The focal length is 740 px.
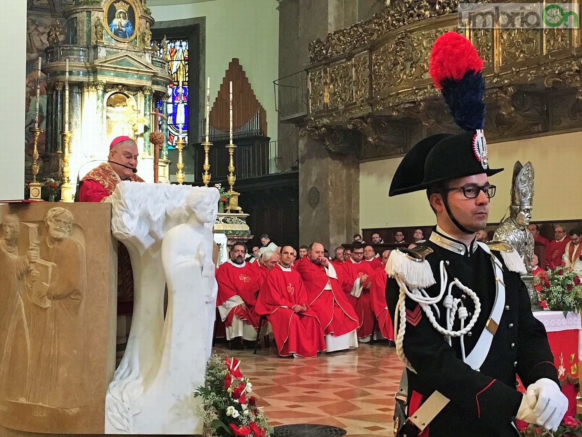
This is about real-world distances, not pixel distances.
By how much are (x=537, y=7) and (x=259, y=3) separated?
1268cm

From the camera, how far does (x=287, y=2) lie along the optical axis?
71.3 feet

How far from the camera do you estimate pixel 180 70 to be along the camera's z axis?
80.6 ft

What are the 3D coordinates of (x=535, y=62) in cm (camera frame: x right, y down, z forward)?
(388, -247, 1170)

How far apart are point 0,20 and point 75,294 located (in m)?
2.82

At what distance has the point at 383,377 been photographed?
8281mm

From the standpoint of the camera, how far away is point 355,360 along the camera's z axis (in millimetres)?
9867

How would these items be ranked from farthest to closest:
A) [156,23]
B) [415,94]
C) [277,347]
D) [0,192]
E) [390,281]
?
1. [156,23]
2. [415,94]
3. [277,347]
4. [0,192]
5. [390,281]

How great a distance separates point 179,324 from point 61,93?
14.7 m

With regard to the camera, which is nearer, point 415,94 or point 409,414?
point 409,414

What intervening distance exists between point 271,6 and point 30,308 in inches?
761

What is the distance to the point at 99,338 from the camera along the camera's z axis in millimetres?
4617

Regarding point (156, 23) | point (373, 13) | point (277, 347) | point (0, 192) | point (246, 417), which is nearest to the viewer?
point (246, 417)

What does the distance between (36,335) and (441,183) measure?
10.6 feet

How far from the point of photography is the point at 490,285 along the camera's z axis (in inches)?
95.3

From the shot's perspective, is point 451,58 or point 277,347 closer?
point 451,58

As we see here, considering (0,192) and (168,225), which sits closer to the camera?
(168,225)

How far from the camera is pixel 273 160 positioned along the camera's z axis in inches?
860

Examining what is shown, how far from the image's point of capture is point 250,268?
11609mm

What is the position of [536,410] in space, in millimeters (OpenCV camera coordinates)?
(656, 511, 1971)

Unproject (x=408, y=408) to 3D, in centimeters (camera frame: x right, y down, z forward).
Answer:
(39, 62, 242)

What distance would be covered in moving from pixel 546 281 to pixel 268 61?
1778cm

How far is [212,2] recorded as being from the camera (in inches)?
933
